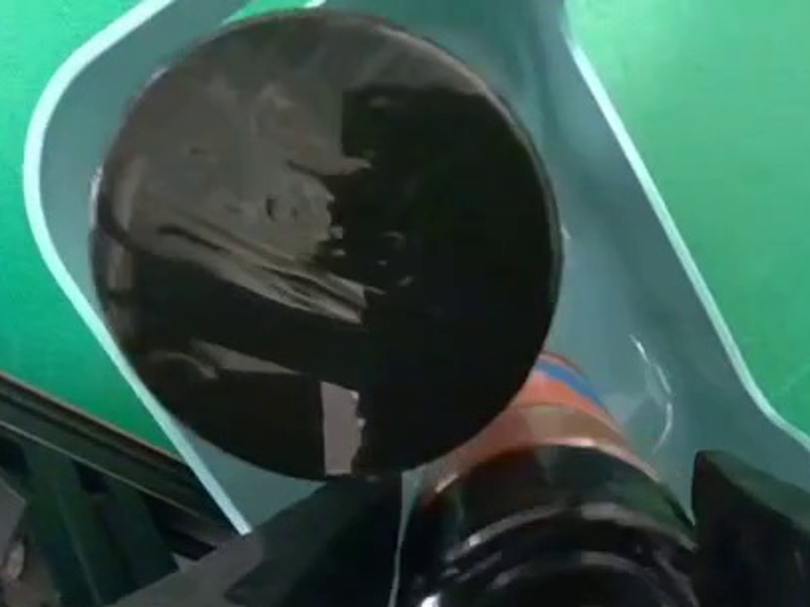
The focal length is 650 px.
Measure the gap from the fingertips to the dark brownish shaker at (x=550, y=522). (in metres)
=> 0.03 m
